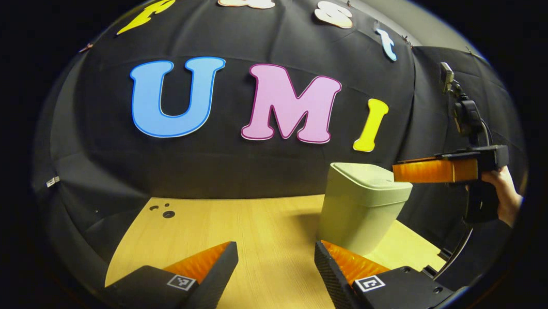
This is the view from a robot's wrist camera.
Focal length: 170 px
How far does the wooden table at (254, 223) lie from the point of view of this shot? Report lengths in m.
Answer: It's about 0.539 m away.
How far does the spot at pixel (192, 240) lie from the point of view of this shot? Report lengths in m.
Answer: It's about 0.406 m away.
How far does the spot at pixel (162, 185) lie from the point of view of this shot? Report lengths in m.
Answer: It's about 0.564 m away.
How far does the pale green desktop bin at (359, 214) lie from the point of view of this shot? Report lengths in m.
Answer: It's about 0.322 m away.
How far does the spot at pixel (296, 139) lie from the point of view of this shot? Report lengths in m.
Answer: It's about 0.627 m away.
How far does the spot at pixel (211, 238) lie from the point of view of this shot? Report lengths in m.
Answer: It's about 0.432 m away.
